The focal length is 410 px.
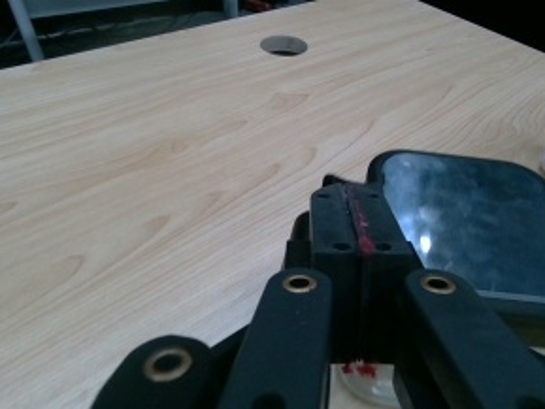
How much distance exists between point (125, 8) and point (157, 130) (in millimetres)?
1403

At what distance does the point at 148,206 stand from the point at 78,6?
1423mm

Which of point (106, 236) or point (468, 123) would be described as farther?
point (468, 123)

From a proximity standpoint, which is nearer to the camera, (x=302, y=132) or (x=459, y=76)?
(x=302, y=132)

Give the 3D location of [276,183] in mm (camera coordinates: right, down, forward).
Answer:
(3, -14, 273)

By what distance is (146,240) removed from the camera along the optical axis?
0.781 ft

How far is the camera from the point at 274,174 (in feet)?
0.919

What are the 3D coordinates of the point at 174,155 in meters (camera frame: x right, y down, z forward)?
(-0.068, -0.034, 0.291)

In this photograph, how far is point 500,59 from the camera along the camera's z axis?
422mm

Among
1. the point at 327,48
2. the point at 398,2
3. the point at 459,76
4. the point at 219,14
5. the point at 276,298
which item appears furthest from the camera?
the point at 219,14

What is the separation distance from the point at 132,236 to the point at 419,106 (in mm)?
256

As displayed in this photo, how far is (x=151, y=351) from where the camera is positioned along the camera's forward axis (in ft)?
0.202

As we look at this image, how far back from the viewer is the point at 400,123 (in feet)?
1.075

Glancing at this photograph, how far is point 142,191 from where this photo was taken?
0.265 metres

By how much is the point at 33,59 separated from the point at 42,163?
1334 mm

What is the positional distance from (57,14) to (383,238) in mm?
1603

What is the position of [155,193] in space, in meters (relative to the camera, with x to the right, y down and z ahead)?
(-0.073, -0.007, 0.265)

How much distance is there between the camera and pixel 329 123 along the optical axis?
1.063 feet

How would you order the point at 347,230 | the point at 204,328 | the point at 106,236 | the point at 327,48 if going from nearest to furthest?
the point at 347,230, the point at 204,328, the point at 106,236, the point at 327,48

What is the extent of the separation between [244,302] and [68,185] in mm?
141

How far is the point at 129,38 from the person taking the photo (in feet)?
5.058

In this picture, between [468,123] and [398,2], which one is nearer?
[468,123]

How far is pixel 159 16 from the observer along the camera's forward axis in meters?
1.547
